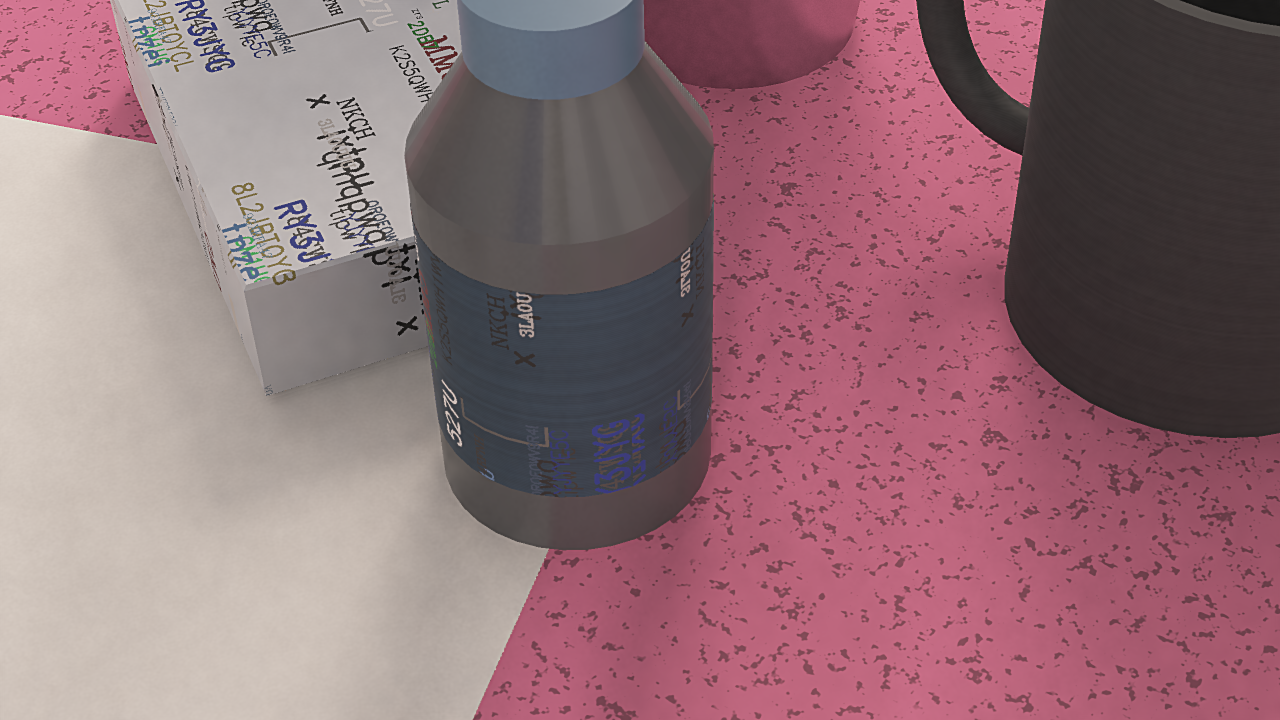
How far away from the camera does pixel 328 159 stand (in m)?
0.408

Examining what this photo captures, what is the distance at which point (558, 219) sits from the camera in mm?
316

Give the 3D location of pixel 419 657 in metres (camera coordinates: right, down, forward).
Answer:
(-0.040, 0.053, 0.352)

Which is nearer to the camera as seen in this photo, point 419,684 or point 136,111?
point 419,684

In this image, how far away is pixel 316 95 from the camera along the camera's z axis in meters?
0.424

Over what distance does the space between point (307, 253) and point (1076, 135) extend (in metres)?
0.149

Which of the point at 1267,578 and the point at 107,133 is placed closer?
the point at 1267,578

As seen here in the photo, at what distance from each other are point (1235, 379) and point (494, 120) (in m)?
0.156

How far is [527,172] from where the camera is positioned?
0.315 m

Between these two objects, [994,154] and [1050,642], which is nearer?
[1050,642]

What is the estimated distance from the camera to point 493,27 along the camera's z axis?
304 millimetres

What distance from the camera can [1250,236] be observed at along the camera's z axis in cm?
35.2

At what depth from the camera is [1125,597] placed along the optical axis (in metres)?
0.359

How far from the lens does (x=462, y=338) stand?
0.340m

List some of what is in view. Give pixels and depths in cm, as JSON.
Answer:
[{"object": "box", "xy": [297, 163], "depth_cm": 40.7}]

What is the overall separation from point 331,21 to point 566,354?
0.145 metres

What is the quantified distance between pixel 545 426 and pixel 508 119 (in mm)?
60

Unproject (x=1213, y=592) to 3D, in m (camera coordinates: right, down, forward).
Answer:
(0.105, 0.043, 0.360)
